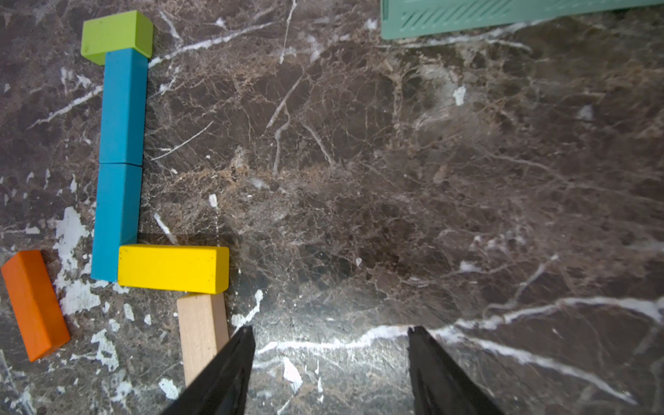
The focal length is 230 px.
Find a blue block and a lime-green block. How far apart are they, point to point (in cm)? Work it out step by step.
Blue block: pixel (125, 71), depth ~ 19.0 cm
Lime-green block: pixel (123, 30), depth ~ 19.3 cm
Difference across the image ~ 3.3 cm
Depth difference = 19.3 - 19.0 = 0.3 cm
Straight-line distance = sqrt(difference across the image**2 + depth difference**2) = sqrt(3.3**2 + 0.3**2) = 3.3 cm
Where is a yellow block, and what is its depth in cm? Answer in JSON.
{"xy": [157, 267], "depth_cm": 17.6}
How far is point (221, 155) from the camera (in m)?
0.18
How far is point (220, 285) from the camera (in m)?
0.17
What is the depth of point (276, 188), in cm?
17.3
